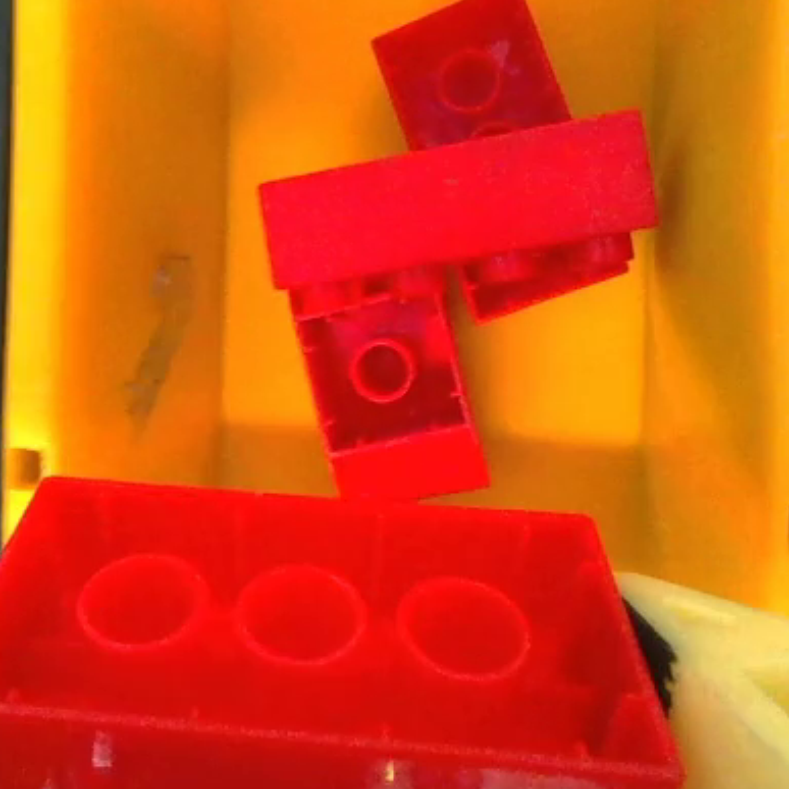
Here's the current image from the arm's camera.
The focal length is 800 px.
Which way, up or down in the image, would the orange bin at (113,131) have to slide to end up at the red brick at (296,651)?
Answer:
down
Need to move the gripper toward the orange bin at (113,131) — which way sideways should it go?
Answer:
left
With respect to the camera, is the orange bin at (113,131) moved farther or closer when it's brought to the red brick at (296,651)?
Answer:
closer
In the frame, is the red brick at (296,651) to the right or to the left of the orange bin at (113,131)?
Answer:
right
